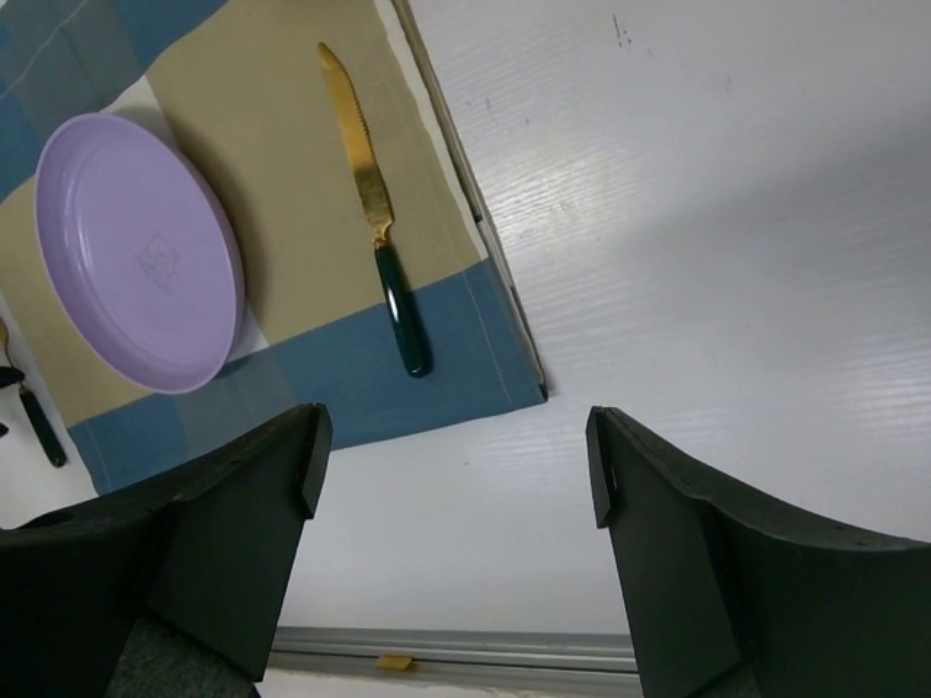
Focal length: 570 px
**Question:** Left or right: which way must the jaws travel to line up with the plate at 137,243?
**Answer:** left

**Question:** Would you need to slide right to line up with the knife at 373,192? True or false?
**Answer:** False.

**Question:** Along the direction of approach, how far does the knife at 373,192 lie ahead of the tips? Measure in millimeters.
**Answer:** That'd be 198 mm.

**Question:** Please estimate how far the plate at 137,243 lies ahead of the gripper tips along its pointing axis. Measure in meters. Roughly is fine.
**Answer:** That'd be 0.25 m.

